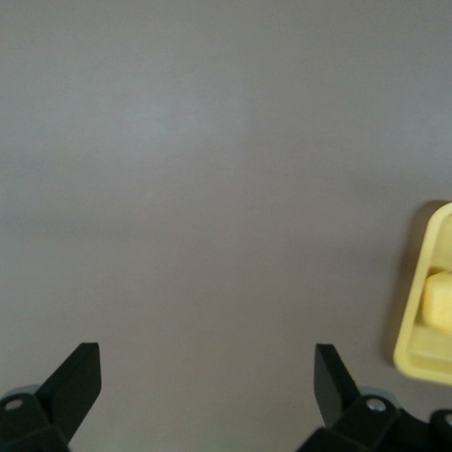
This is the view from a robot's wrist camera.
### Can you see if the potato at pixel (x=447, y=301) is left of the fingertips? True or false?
False

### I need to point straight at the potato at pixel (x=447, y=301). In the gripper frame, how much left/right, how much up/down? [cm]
29.2 right, then 5.8 down

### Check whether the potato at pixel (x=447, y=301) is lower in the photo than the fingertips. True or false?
False

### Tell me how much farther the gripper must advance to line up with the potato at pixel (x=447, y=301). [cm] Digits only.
30.4

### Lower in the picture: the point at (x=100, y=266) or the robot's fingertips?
The robot's fingertips

